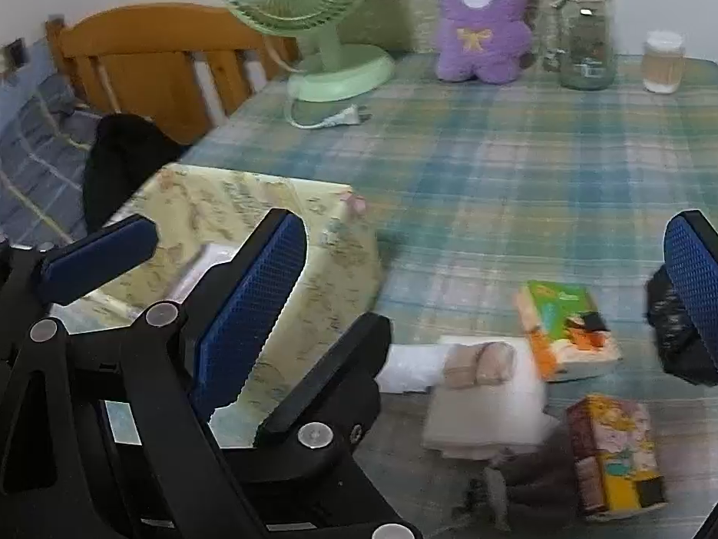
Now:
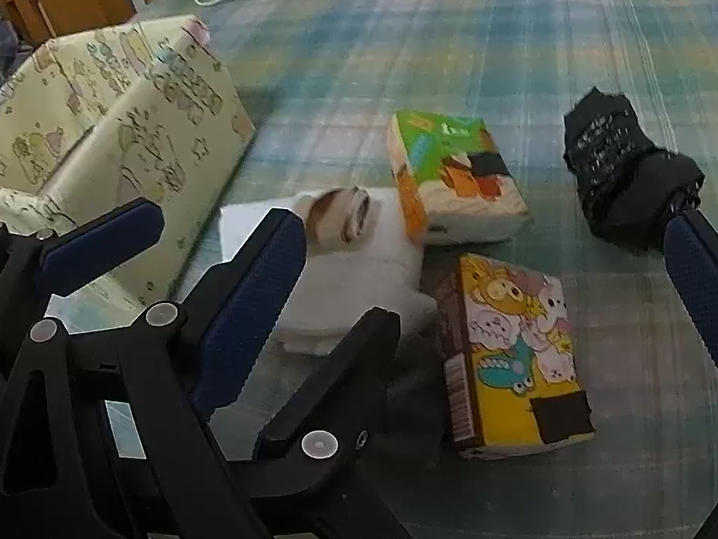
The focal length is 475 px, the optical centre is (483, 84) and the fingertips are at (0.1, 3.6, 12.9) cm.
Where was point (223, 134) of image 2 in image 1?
[367, 282]
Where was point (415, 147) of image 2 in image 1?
[546, 313]
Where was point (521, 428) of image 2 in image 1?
[629, 500]
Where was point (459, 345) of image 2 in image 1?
[590, 451]
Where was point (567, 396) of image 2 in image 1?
[651, 480]
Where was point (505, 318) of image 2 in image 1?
[618, 432]
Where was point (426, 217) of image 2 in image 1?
[557, 365]
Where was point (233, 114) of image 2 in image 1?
[373, 264]
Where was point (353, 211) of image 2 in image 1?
[503, 360]
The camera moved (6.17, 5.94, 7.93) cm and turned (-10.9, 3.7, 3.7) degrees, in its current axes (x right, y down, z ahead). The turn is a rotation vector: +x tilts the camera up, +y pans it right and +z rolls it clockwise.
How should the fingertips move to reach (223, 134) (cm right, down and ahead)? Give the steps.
Same point in image 1: (367, 282)
Lens distortion: too large to triangulate
Estimated depth ≈ 26.7 cm
Right of the camera ≈ -16.5 cm
Down from the camera ≈ 3.1 cm
From the fingertips = (right, down, depth) − fingertips = (-16.5, 3.1, 26.7) − (0.1, 3.6, 12.9) = (-16.6, -0.5, 13.8) cm
Between the fingers? no
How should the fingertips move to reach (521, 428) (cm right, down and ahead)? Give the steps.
Same point in image 1: (629, 500)
Lens distortion: too large to triangulate
Estimated depth ≈ 12.1 cm
Right of the camera ≈ 1.2 cm
Down from the camera ≈ 10.9 cm
From the fingertips = (right, down, depth) − fingertips = (1.2, 10.9, 12.1) − (0.1, 3.6, 12.9) = (1.1, 7.3, -0.8) cm
Between the fingers? no
